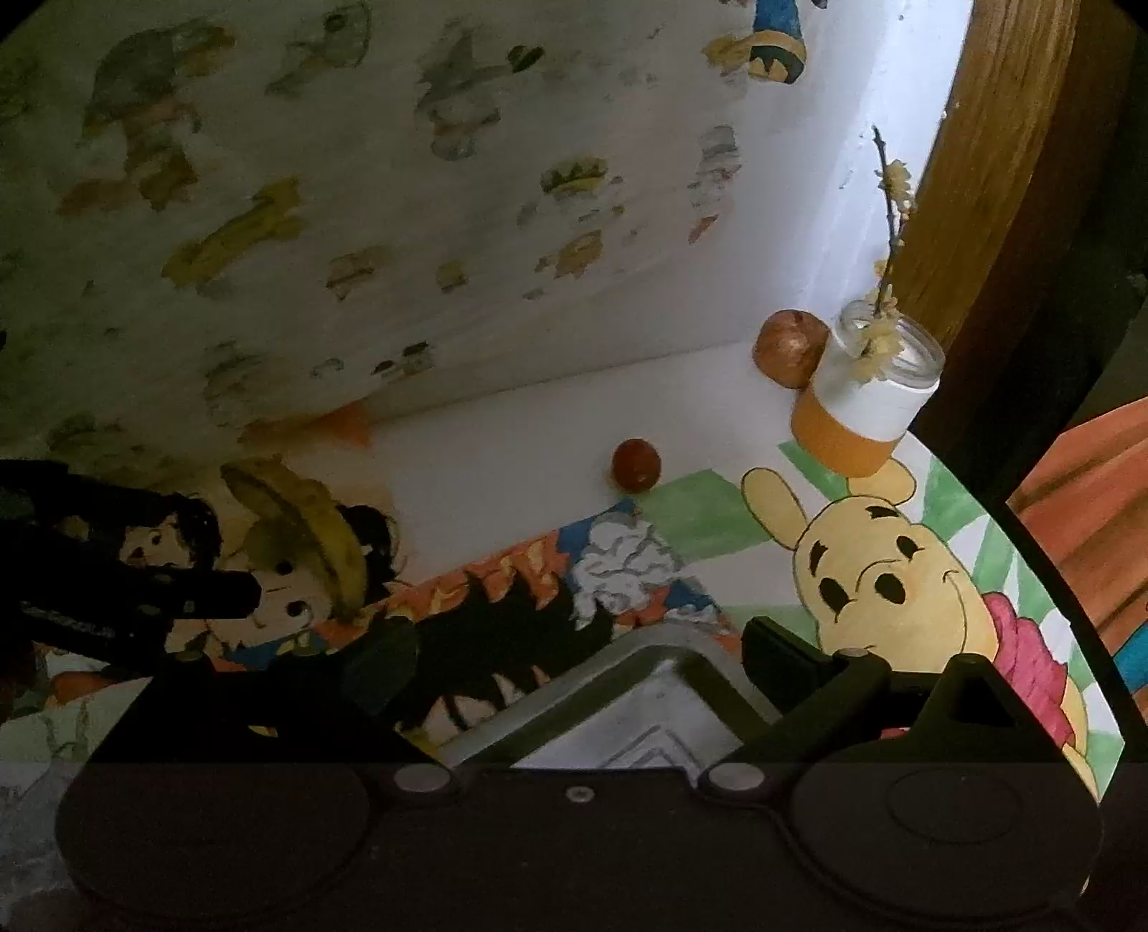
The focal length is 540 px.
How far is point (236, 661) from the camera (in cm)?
22.5
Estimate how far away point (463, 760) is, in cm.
20.7
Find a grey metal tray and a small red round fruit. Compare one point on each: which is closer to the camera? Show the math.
Grey metal tray: at (646, 710), depth ≈ 24.0 cm
Small red round fruit: at (636, 464), depth ≈ 31.5 cm
Comparison: 24.0 < 31.5
Answer: grey metal tray
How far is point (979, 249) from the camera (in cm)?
27.4
